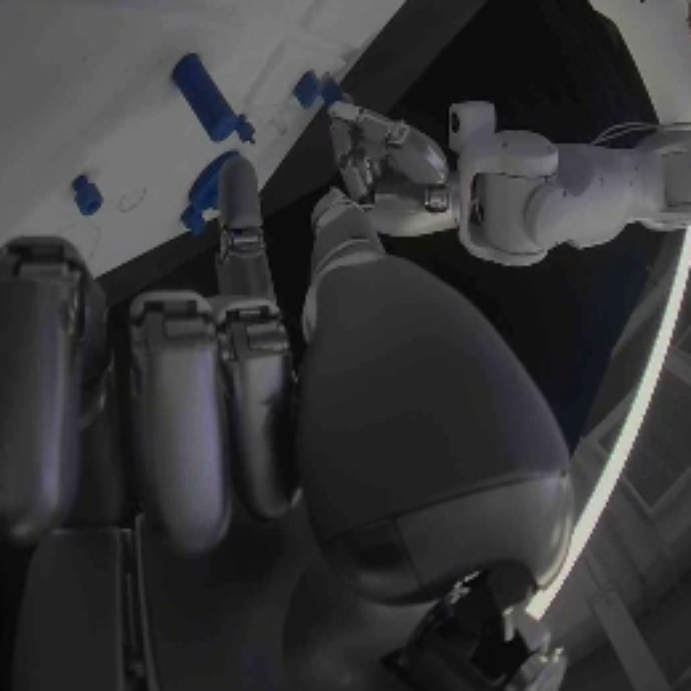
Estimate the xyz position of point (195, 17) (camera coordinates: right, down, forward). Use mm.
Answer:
(-68, -118, 124)

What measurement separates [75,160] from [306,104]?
0.717ft

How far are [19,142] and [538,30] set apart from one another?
1.749 meters

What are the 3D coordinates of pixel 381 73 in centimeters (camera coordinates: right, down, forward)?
(5.9, -32.4, 46.9)

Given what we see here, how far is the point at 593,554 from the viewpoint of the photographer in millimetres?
2134

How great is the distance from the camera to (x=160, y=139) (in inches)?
7.15

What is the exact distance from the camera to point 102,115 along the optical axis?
0.124 metres

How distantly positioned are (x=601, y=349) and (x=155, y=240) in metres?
1.520

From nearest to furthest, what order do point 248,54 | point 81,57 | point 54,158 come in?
point 81,57
point 54,158
point 248,54

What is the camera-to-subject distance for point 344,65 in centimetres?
32.9

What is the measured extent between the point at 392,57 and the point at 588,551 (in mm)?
2860

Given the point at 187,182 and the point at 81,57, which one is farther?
the point at 187,182

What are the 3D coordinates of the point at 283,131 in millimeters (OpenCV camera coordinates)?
(-67, -185, 354)

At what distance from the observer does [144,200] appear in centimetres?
23.8

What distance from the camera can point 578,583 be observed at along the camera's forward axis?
2.079 meters

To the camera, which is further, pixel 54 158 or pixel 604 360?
pixel 604 360

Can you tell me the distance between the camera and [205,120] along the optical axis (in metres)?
0.146

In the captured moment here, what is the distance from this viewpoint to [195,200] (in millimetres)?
293

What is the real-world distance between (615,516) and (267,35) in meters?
3.097

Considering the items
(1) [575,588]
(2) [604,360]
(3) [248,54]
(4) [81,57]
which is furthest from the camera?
(1) [575,588]

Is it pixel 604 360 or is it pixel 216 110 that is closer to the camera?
pixel 216 110

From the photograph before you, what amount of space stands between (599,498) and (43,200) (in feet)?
7.709

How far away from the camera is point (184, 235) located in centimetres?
38.9
